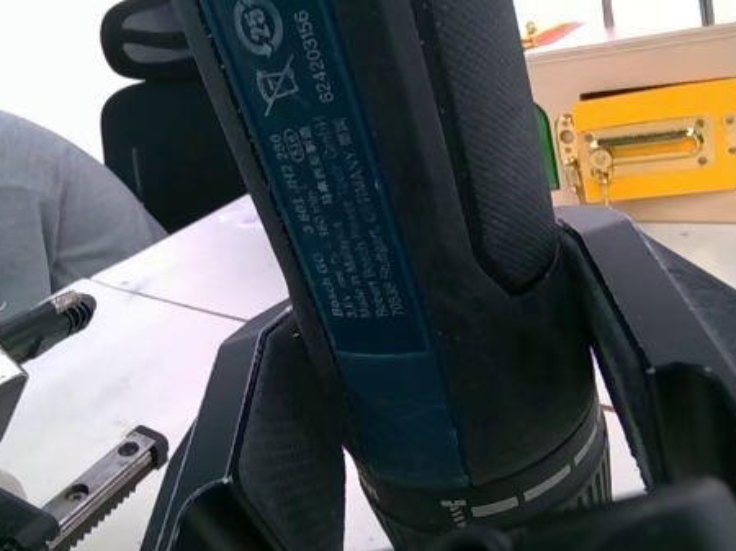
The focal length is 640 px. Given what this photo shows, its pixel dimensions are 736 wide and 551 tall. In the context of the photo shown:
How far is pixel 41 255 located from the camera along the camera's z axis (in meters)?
0.884

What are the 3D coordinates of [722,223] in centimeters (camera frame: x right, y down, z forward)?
(21.7, -3.2, 38.5)

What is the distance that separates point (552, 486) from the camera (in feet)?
0.276

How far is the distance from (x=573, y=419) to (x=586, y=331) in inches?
0.48

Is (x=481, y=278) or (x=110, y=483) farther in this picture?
(x=110, y=483)

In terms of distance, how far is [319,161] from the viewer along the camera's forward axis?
0.065 metres

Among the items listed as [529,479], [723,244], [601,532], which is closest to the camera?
[601,532]

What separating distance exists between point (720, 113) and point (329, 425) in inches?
13.69

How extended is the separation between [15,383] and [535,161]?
110 millimetres

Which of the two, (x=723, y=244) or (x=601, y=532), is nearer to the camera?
(x=601, y=532)

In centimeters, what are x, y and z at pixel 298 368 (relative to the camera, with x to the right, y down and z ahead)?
(-0.9, 1.2, 8.5)

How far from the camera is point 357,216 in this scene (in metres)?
0.066

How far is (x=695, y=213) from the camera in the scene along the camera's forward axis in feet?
1.268

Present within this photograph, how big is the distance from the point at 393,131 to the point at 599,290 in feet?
0.096

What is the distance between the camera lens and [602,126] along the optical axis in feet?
1.252

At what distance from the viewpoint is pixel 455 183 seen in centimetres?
6.5

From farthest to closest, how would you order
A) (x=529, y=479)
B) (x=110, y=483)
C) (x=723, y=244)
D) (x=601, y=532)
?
(x=723, y=244), (x=110, y=483), (x=529, y=479), (x=601, y=532)

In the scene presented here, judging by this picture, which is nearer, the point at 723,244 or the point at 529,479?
the point at 529,479

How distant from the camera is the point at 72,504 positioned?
0.557 feet

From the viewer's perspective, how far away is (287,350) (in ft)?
0.275

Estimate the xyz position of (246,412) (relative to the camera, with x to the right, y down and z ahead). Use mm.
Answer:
(-14, 15, 72)

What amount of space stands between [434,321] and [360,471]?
0.030 meters

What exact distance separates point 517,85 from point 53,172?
0.945 meters
